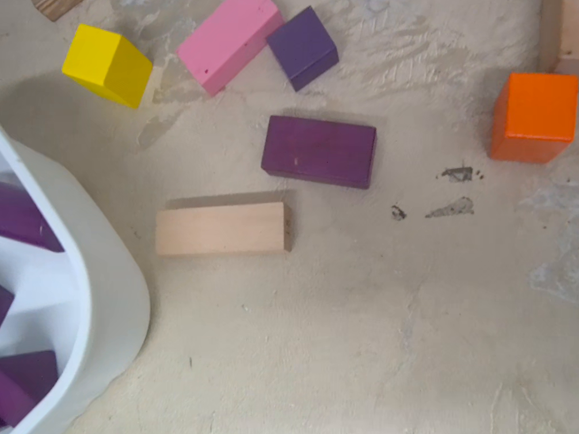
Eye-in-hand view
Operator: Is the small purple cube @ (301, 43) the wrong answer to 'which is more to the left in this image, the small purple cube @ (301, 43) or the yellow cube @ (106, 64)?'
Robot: yes
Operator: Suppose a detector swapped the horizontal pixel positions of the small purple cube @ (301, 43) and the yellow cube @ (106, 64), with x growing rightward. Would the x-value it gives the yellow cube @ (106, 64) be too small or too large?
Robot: too large
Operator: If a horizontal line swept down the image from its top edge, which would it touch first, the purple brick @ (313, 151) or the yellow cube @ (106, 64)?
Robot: the yellow cube
